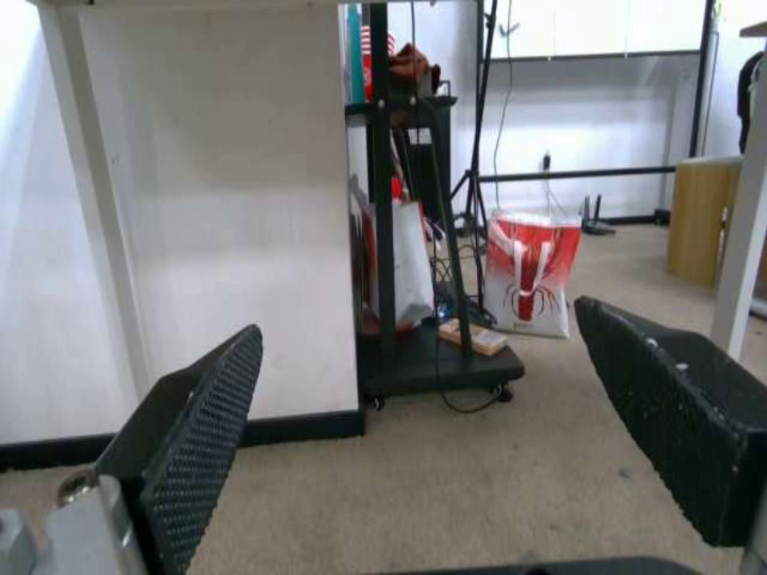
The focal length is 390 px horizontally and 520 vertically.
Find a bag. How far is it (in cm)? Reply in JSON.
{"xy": [531, 248], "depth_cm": 127.4}
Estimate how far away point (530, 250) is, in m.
1.275
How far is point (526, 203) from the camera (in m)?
2.976
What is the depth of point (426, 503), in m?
0.719
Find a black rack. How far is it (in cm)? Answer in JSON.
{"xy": [398, 364], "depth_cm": 101.1}
